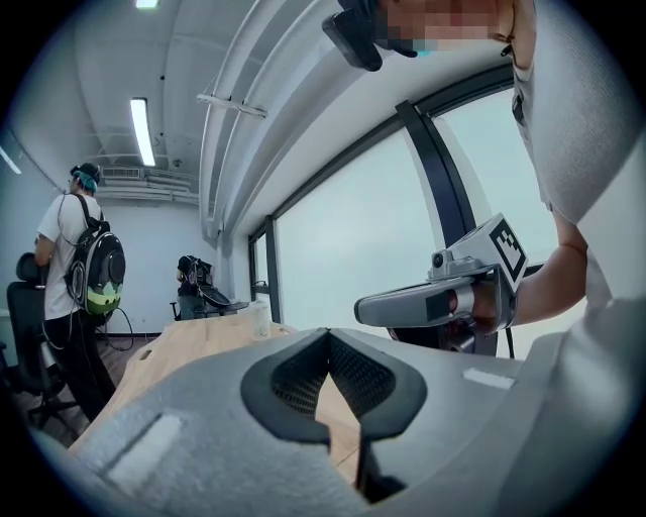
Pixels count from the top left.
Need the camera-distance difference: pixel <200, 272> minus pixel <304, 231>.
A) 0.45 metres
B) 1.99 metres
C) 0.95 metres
A
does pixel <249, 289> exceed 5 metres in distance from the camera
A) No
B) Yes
A
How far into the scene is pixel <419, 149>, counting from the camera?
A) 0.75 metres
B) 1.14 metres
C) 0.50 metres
C
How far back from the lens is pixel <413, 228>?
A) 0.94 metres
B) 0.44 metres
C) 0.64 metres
C
